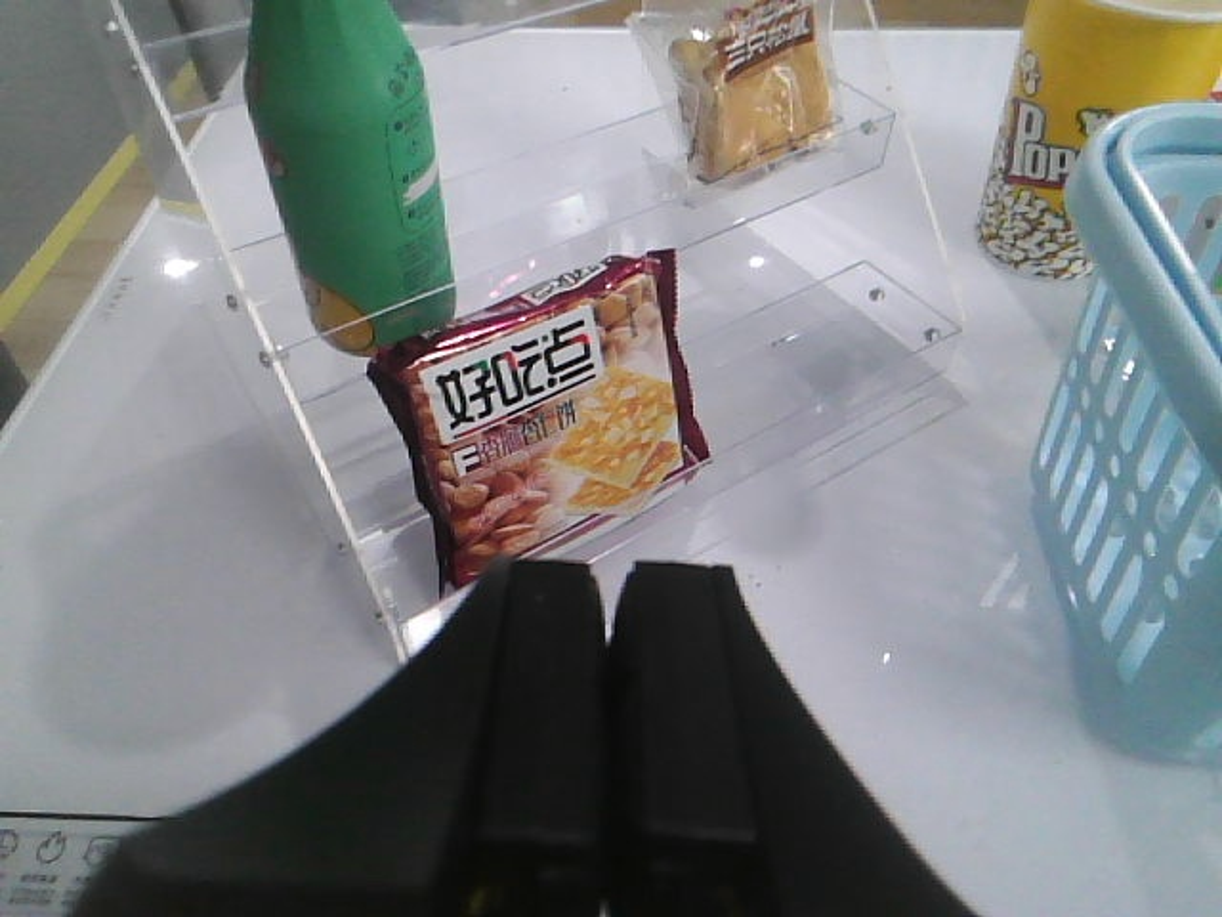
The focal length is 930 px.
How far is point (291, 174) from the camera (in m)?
0.35
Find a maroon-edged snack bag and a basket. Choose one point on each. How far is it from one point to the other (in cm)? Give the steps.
Maroon-edged snack bag: pixel (545, 419), depth ~ 40.7 cm
Basket: pixel (1127, 463), depth ~ 36.5 cm
Offset in the image plane ~ 22.9 cm
Depth offset = 40.7 - 36.5 = 4.2 cm
Straight-line distance = sqrt(offset in the image plane**2 + depth offset**2) = sqrt(22.9**2 + 4.2**2) = 23.3 cm
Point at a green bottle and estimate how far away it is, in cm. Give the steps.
Pixel: (337, 104)
Edge pixels: (271, 183), (433, 157)
Size in pixels = sqrt((433 - 271)**2 + (183 - 157)**2) = 164 px
Physical size ~ 6.2 cm
Depth = focal length * physical size / size in pixels = 930 * 6.2 / 164 = 35.2 cm
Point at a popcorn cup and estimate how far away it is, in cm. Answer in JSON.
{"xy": [1096, 58], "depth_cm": 49.8}
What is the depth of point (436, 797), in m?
0.07
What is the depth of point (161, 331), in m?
0.58
